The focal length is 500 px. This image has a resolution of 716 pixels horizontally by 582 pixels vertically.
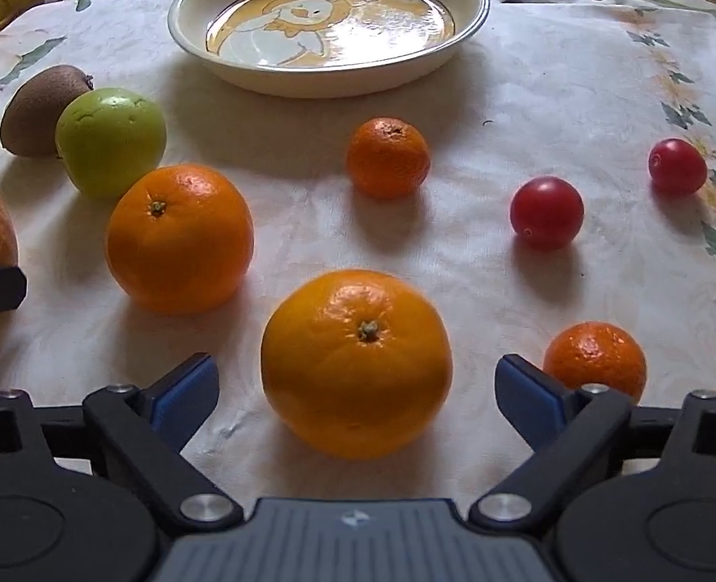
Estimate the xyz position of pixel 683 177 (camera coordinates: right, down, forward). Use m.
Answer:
(0.158, -0.051, 0.204)

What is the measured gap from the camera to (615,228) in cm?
20.8

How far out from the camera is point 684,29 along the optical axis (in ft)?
0.994

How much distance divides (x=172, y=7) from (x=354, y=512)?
0.305 metres

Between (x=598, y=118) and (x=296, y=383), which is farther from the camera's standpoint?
(x=598, y=118)

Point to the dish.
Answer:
[327,85]

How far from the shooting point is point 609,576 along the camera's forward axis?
0.144 feet

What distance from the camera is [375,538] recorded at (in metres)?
0.055

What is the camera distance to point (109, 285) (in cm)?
19.6

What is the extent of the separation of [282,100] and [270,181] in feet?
0.196

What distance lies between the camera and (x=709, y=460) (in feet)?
0.196

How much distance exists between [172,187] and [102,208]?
0.079 metres

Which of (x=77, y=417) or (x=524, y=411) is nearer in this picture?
(x=77, y=417)

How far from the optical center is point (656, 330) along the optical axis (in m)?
0.180

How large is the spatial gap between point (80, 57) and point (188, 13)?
3.94 inches

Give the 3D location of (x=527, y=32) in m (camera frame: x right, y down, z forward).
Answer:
(0.115, -0.170, 0.294)

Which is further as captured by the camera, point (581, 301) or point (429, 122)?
point (429, 122)

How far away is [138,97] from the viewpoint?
202 millimetres
